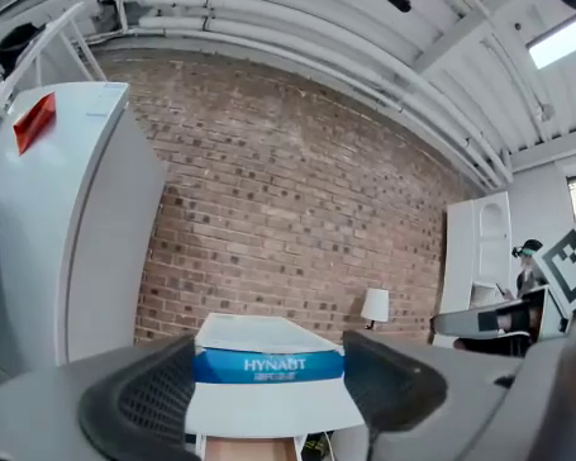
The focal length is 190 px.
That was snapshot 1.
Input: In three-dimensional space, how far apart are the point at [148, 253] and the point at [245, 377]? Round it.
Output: 99 centimetres.
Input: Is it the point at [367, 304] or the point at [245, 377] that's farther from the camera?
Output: The point at [367, 304].
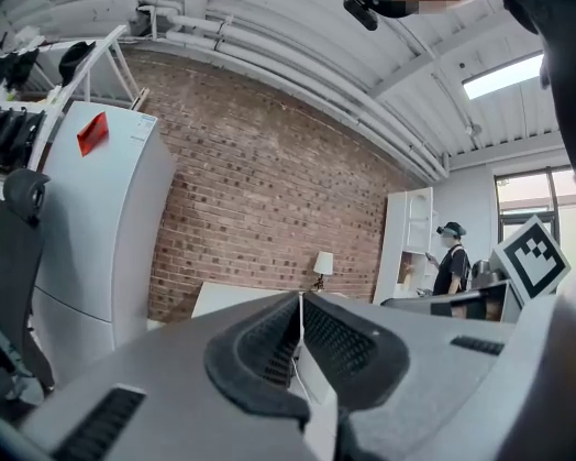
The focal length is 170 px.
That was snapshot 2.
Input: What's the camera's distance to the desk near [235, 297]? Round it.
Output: 103 centimetres.
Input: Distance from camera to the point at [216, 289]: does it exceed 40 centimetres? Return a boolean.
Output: True
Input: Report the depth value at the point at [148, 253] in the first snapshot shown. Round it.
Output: 80 centimetres.
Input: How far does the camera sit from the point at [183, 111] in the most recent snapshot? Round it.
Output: 98 centimetres.
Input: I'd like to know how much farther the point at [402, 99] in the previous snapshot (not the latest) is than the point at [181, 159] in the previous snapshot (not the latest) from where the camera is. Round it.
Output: 33 centimetres.
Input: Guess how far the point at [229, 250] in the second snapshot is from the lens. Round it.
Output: 120 centimetres.
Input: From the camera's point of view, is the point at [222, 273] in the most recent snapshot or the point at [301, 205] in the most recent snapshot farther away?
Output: The point at [301, 205] in the most recent snapshot.
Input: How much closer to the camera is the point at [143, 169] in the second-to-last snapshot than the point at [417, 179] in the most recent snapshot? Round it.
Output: 166 centimetres.
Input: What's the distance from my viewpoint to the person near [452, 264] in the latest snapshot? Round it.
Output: 118 centimetres.
